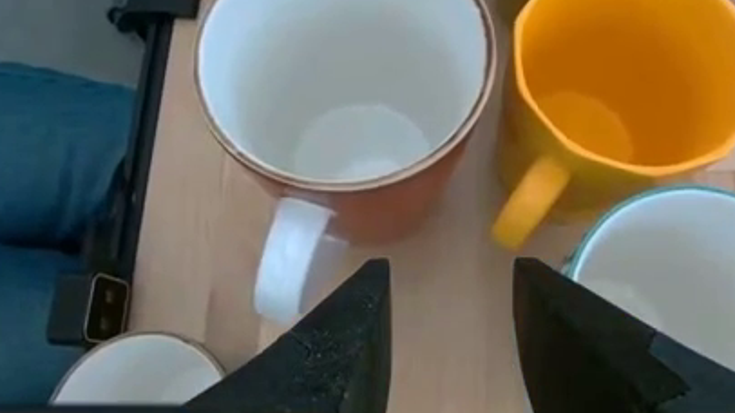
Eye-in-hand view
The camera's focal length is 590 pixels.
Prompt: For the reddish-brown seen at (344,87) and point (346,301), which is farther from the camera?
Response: the reddish-brown seen at (344,87)

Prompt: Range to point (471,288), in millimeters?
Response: approx. 405 mm

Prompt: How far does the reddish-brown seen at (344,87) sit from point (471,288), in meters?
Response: approx. 0.198 m

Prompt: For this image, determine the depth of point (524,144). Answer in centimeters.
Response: approx. 21.7 cm

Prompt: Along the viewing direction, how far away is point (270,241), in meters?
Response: approx. 0.182 m

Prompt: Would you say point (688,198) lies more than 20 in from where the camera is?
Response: no

